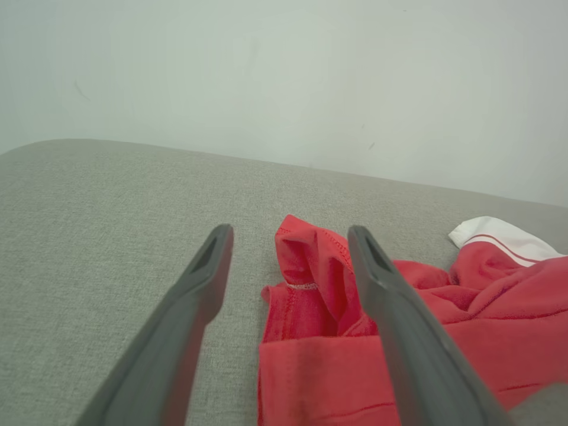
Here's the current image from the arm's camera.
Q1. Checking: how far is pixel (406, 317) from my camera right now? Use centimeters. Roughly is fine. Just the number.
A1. 7

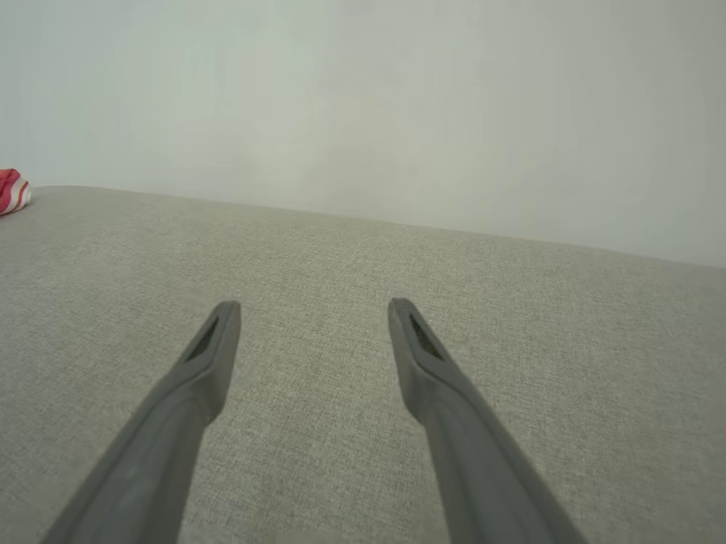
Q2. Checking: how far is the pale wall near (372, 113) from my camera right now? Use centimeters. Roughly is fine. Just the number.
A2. 48

